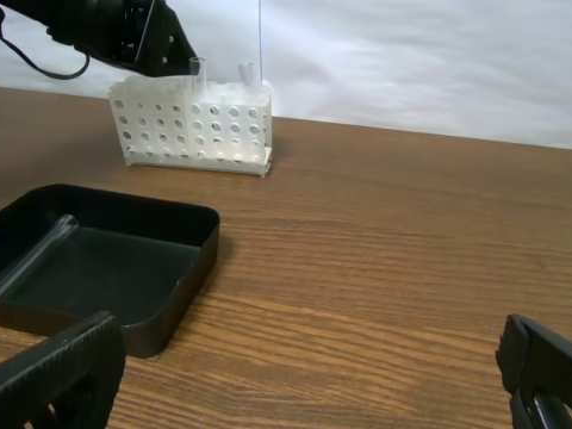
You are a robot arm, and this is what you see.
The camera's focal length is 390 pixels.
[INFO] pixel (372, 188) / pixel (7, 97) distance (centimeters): 63.5
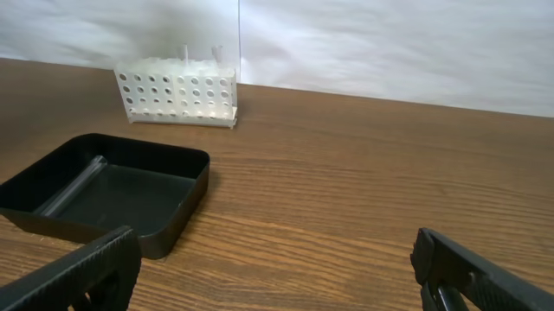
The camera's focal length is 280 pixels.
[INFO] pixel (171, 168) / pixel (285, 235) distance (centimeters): 16.9
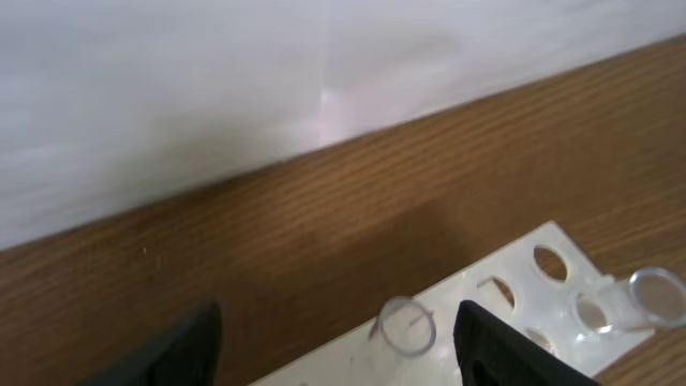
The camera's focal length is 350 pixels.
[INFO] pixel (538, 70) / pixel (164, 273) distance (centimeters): 36.3
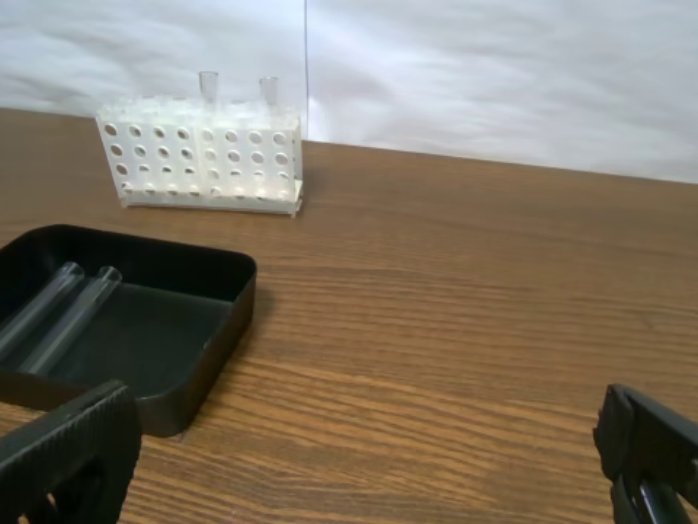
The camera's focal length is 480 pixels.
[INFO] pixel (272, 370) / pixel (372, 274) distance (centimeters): 12.6
